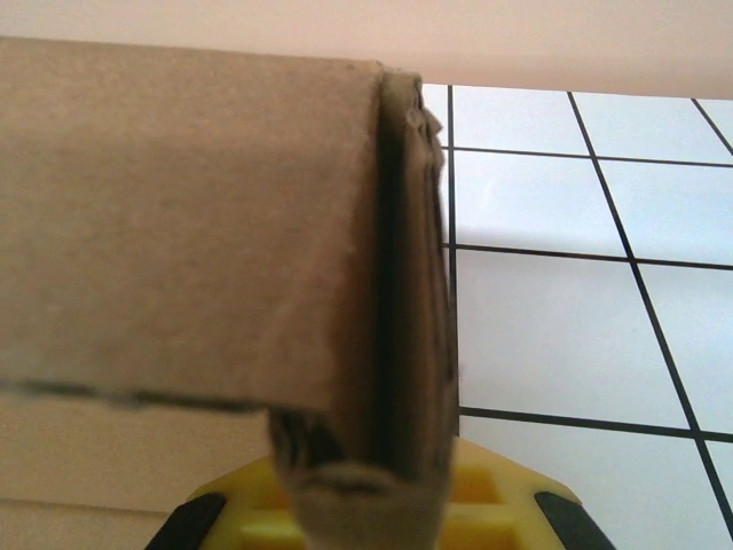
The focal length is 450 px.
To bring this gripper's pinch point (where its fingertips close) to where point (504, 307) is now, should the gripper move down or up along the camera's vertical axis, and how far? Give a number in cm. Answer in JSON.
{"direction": "up", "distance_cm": 2.0}

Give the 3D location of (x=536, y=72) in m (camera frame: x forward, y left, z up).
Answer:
(0.382, -0.145, 0.176)

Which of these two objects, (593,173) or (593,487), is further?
(593,173)

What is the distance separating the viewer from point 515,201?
11.22 inches

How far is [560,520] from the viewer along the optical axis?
0.056 meters

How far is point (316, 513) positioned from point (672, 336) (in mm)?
220

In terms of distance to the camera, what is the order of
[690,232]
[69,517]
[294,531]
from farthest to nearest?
[690,232] > [69,517] > [294,531]

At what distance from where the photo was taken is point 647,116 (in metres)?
0.351

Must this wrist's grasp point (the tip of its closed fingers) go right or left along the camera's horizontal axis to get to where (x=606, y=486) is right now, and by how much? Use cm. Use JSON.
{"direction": "right", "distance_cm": 9.0}

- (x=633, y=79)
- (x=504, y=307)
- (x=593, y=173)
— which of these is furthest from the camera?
(x=633, y=79)

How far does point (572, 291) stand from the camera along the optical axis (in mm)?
236

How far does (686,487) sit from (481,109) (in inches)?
11.31

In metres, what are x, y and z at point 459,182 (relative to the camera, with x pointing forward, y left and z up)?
(0.298, -0.062, 0.064)

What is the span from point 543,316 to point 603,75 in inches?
10.55

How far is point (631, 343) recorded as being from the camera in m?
0.215

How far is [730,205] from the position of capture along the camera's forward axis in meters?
0.281

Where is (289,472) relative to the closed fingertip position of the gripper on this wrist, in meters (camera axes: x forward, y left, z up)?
(-0.022, 0.014, 0.004)

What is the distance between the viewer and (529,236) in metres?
0.263

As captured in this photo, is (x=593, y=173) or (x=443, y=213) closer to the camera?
(x=443, y=213)

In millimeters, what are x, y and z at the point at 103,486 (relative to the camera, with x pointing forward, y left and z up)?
(168, 99, -78)

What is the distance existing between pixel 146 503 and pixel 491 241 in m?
0.209

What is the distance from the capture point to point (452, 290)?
0.779 ft

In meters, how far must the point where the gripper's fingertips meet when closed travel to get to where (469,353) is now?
0.127

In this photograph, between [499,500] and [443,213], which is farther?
[443,213]

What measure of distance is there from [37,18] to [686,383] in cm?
55.1

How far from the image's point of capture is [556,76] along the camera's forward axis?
381 millimetres

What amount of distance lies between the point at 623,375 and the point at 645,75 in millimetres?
297
